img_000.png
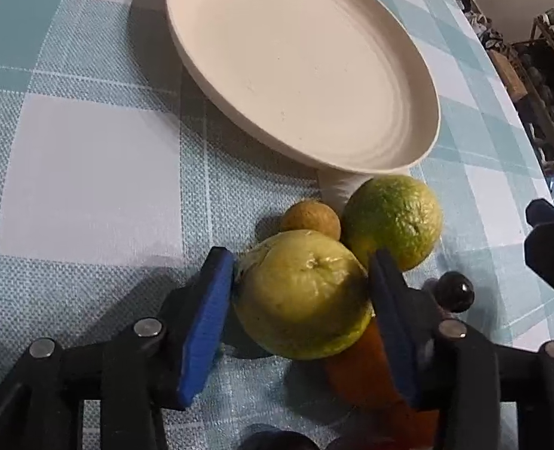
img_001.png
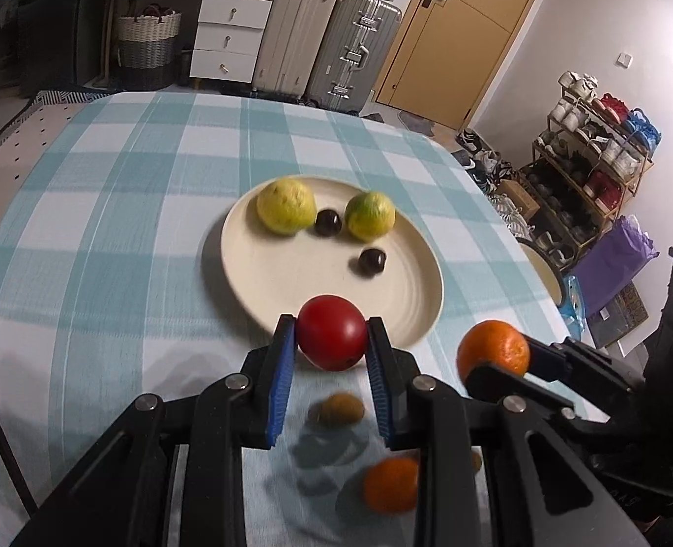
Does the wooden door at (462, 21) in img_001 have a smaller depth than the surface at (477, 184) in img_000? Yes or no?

No.

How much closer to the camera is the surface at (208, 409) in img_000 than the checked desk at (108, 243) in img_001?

7.2 cm.

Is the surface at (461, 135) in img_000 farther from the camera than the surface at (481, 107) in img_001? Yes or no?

No.

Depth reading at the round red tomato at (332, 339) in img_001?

About 11.1 cm.

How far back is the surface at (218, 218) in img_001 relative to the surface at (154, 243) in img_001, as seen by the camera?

About 4.1 cm.

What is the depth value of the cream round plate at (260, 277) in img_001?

About 23.0 cm.

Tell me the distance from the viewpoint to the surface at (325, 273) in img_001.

About 25.6 cm.

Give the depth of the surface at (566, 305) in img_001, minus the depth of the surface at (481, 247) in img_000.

44.8 cm.

